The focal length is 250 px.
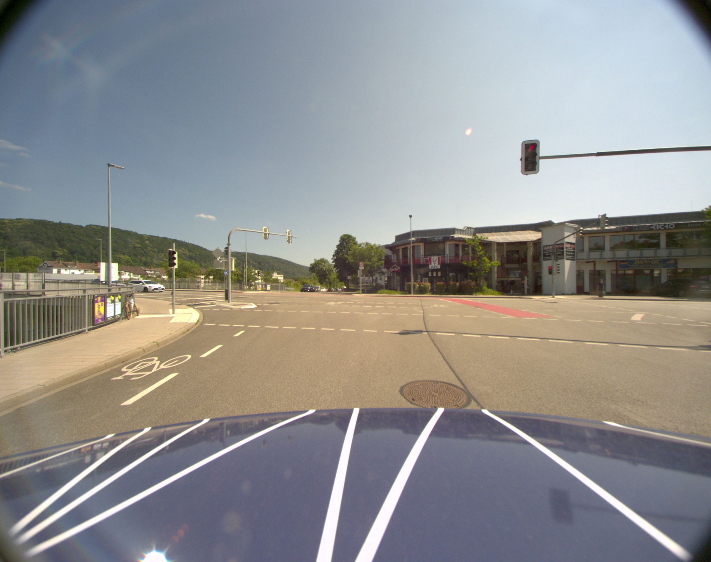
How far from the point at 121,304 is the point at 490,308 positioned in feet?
56.9

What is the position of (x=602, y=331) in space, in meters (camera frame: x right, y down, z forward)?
(7.82, 1.53, 7.94)

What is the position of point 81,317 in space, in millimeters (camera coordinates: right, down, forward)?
(-7924, 955, 7191)

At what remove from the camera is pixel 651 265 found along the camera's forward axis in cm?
2649

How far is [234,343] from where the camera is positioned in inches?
272

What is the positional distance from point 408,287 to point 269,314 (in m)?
20.2

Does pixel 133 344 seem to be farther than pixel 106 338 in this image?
No

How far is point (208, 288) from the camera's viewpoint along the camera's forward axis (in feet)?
129

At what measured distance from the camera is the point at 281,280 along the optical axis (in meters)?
49.5

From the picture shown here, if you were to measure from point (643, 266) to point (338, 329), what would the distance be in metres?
36.4

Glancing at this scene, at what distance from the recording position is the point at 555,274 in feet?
90.8

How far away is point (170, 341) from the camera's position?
23.0ft

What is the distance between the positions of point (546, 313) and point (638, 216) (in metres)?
29.0

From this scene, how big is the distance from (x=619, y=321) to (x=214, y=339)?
14.6 m

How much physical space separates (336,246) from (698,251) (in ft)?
157

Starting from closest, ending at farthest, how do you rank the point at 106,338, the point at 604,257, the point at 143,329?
the point at 106,338, the point at 143,329, the point at 604,257

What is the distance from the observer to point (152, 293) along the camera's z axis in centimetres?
2795

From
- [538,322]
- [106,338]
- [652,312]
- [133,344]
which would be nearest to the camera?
[133,344]

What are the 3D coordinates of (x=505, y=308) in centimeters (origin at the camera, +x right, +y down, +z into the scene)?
(818, 138, 1377)

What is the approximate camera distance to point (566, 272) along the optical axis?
2684 centimetres

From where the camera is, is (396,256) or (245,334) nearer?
(245,334)

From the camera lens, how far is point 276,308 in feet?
49.1

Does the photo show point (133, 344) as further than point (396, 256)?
No
